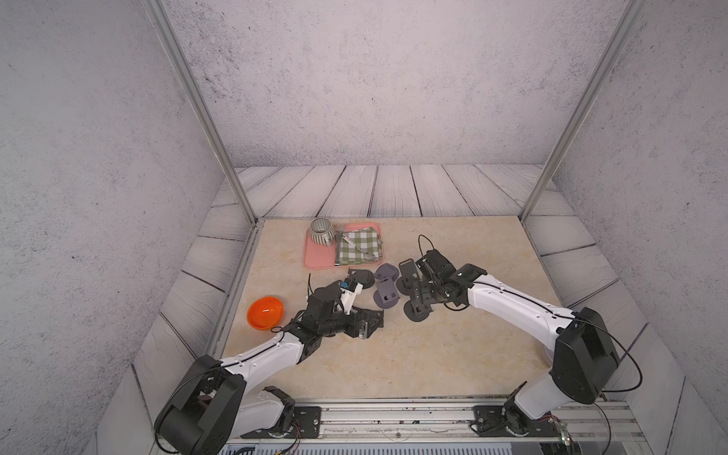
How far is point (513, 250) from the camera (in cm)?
113.2
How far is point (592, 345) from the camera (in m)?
0.48
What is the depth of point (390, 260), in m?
1.09
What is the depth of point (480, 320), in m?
0.93
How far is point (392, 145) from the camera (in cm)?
102.2
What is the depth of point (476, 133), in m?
0.99
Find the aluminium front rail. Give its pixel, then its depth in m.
(606, 425), 0.742 m
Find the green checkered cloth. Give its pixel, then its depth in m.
(367, 240), 1.144 m
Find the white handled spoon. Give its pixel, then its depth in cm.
(370, 256), 107.8 cm
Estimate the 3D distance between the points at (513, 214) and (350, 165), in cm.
74.8
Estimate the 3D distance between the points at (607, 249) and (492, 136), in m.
0.50
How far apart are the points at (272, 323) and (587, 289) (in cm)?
100.5
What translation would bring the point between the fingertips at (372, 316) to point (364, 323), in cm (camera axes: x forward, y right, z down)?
-10.0, -2.1, -0.9
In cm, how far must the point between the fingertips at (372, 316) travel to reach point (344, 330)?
11.5
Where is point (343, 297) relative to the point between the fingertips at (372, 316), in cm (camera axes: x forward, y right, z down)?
-6.4, -7.9, -6.9
